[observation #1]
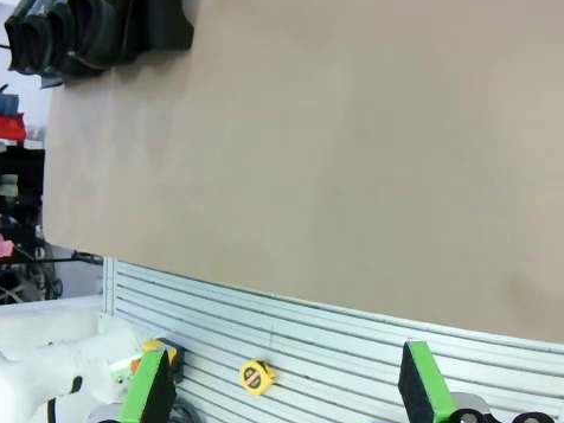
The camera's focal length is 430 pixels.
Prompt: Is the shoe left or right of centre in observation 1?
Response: left

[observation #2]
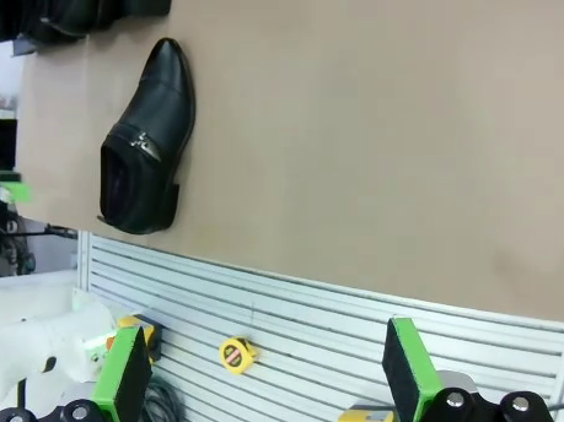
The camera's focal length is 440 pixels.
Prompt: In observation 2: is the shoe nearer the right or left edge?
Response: left

